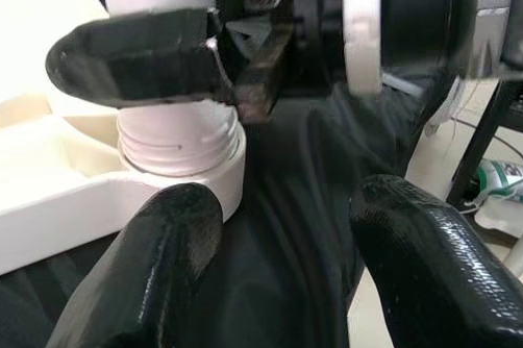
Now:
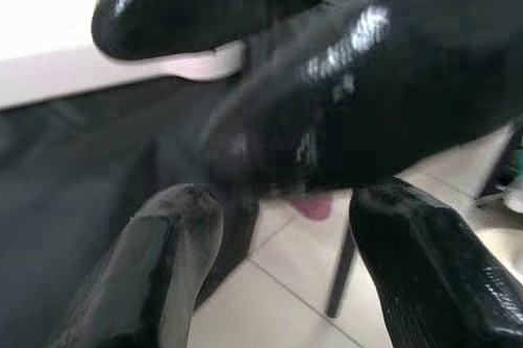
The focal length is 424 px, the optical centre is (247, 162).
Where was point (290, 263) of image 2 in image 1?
hidden
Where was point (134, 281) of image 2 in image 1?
on the gripper
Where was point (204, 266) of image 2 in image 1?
on the gripper
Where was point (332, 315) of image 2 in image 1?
out of view
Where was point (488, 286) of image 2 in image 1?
on the gripper
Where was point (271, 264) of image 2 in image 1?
hidden
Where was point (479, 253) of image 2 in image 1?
on the gripper
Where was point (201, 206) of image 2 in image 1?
on the gripper
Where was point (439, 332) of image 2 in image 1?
on the gripper
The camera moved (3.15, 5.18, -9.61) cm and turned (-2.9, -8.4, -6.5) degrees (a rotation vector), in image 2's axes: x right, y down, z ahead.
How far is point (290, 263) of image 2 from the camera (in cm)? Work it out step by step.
Match in image 1: hidden, so can't triangulate
Estimated depth ~ 88.5 cm
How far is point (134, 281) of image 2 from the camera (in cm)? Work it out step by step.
Match in image 1: it moves with the camera, so can't triangulate
Estimated depth ~ 6.2 cm
